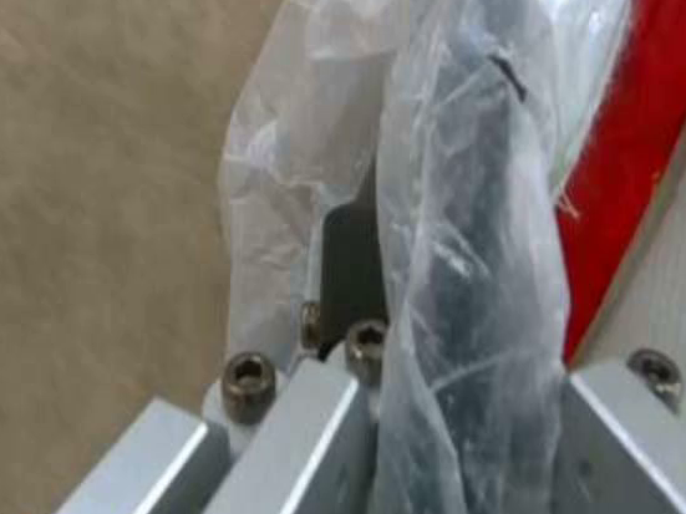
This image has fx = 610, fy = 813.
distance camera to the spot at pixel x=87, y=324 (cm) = 35.2
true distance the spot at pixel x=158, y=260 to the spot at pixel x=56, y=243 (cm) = 5.8
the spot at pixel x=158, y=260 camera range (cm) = 37.4
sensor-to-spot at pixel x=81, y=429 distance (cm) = 33.8
